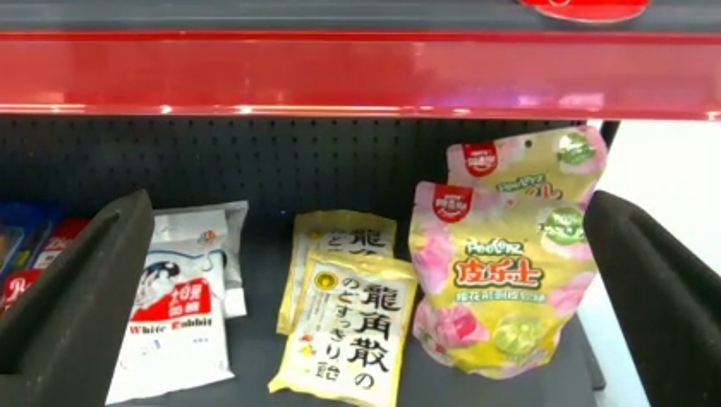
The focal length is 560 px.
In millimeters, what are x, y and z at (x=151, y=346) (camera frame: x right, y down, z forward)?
(-229, 156, 594)

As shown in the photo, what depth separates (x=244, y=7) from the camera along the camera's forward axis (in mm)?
286

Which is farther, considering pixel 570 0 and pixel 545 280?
pixel 545 280

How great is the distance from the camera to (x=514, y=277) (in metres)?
0.557

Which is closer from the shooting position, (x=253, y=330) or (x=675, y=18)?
(x=675, y=18)

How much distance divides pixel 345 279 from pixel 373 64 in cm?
42.6

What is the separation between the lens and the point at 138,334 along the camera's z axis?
598 millimetres

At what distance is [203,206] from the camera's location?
2.406ft

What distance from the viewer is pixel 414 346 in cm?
64.7

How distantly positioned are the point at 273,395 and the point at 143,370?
0.142 metres

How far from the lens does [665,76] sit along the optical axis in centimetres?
28.7

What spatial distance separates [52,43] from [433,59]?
185 mm

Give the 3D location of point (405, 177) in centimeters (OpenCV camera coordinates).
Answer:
(5.6, -3.2, 74.6)

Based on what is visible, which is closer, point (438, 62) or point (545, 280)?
point (438, 62)

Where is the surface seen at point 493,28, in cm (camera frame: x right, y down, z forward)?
(6.2, -8.2, 27.6)

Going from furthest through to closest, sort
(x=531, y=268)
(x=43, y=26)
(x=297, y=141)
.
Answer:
1. (x=297, y=141)
2. (x=531, y=268)
3. (x=43, y=26)

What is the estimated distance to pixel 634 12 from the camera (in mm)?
275

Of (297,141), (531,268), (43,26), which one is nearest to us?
(43,26)

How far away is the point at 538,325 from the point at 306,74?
41.9cm

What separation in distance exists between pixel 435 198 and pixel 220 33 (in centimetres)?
32.3

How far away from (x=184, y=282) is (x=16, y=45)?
0.406 metres

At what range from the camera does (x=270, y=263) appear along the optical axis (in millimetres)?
722

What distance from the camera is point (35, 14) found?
27.2 cm
